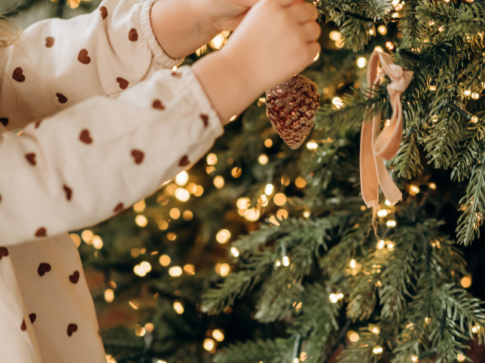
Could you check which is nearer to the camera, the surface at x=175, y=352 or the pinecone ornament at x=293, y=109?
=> pinecone ornament at x=293, y=109
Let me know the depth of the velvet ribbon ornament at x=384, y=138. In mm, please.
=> 519
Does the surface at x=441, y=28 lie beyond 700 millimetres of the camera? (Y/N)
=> N
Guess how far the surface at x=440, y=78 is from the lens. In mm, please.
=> 536
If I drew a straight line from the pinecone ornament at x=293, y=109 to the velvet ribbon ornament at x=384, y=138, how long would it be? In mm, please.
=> 78
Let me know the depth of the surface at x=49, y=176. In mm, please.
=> 495
